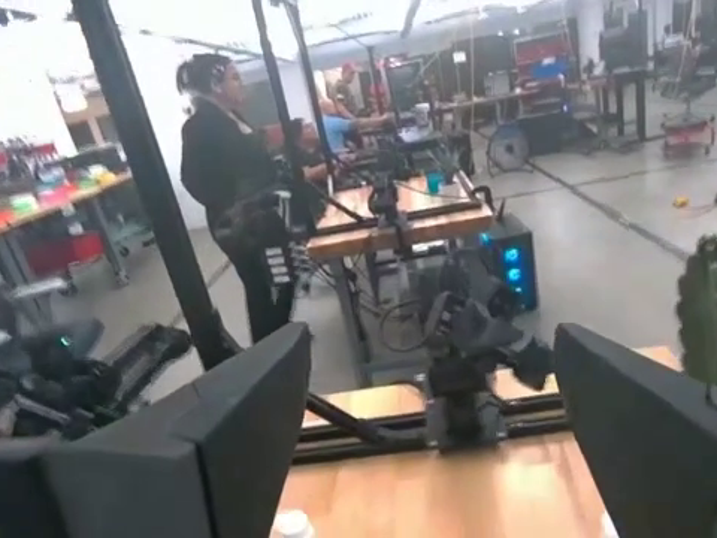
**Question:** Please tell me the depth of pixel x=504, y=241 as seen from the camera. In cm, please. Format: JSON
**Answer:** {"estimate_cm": 286.3}

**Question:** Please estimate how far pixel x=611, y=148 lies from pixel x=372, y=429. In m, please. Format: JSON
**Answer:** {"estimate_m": 6.101}

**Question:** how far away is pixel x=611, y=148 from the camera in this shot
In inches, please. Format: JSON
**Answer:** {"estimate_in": 226.3}

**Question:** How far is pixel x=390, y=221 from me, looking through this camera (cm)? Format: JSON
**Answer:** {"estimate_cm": 216.2}

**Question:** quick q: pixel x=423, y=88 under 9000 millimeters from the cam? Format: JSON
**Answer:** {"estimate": true}

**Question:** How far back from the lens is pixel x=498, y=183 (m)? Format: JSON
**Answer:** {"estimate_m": 5.507}

